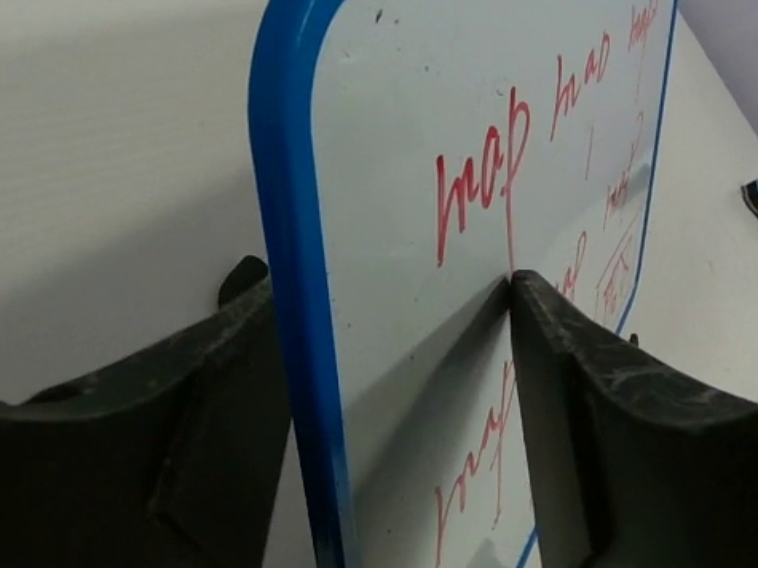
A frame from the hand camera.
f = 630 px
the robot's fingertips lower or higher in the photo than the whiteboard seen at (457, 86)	lower
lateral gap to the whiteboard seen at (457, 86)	0.010 m to the right
